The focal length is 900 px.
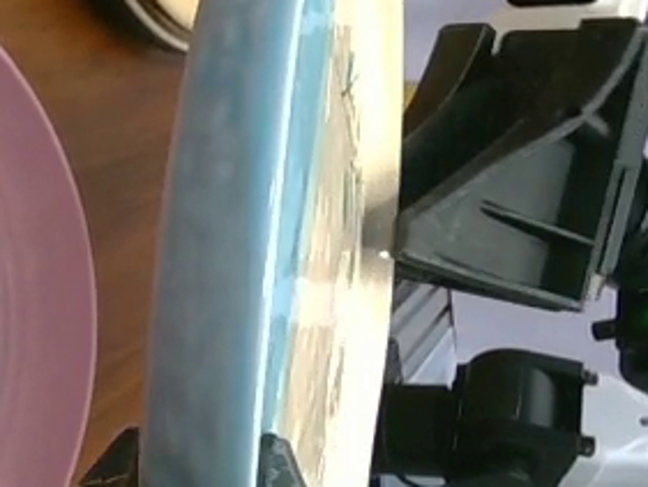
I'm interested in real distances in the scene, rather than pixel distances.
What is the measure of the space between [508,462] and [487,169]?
301 millimetres

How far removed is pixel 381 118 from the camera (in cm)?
26.9

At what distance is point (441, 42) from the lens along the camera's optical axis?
36.1cm

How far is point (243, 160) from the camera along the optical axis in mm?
102

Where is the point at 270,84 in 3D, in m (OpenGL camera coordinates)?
(-0.006, 0.018, -0.105)

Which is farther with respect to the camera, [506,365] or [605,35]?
[506,365]

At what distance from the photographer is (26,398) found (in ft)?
0.989

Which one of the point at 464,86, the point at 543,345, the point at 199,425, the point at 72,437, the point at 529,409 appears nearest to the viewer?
the point at 199,425

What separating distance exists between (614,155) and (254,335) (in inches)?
9.58

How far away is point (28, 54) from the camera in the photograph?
330 millimetres

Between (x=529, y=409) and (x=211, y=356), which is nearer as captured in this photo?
(x=211, y=356)

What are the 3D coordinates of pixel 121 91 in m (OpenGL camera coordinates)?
(-0.088, 0.065, -0.386)

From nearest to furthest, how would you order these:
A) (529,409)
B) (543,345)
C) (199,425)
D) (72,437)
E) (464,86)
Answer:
(199,425)
(72,437)
(464,86)
(529,409)
(543,345)

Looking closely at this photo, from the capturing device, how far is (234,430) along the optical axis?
99mm

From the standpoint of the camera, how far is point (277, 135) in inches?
4.11

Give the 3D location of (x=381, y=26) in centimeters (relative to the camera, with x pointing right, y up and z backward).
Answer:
(1.6, 6.0, -25.7)

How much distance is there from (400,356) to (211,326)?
0.653m

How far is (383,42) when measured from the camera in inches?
10.26

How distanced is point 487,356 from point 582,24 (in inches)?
11.29

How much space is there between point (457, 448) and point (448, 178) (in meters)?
0.295

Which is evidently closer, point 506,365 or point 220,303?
point 220,303

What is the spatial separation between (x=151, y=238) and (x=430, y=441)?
0.851 ft

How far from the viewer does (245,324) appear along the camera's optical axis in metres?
0.100
